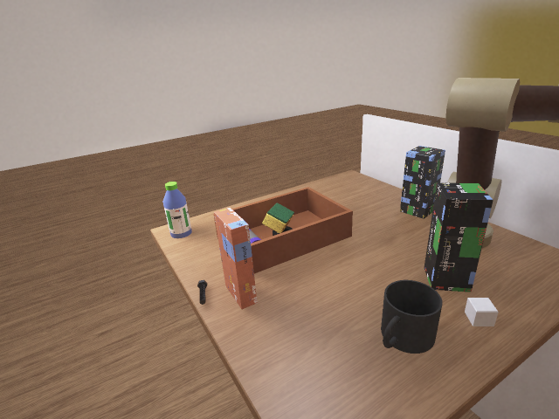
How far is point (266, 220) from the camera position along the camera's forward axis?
0.876 m

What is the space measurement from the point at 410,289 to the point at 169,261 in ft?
1.826

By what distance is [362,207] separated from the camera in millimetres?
1055

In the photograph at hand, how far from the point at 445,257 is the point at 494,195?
0.215 m

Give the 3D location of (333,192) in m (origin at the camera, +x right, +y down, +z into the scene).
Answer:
(0.182, -0.058, 1.167)

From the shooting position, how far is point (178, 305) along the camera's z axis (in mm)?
1843

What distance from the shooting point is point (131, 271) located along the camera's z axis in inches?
84.67

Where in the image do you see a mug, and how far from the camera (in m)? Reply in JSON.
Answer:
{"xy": [408, 326], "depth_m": 0.545}

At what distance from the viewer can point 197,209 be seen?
288.8 centimetres

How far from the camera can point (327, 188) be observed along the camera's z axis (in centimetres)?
119.7

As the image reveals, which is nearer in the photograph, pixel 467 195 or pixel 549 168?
pixel 467 195

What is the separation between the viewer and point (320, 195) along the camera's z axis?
970 millimetres

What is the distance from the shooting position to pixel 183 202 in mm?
923

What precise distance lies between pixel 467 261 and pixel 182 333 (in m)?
1.387

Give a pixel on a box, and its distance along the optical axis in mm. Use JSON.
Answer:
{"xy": [456, 236], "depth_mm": 641}

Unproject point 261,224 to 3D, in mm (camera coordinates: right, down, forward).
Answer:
(-51, 44, 983)

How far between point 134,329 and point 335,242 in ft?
4.242

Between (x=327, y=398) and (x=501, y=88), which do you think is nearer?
(x=327, y=398)

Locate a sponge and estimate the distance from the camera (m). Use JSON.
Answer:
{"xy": [278, 217], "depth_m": 0.866}

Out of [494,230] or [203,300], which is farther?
[494,230]
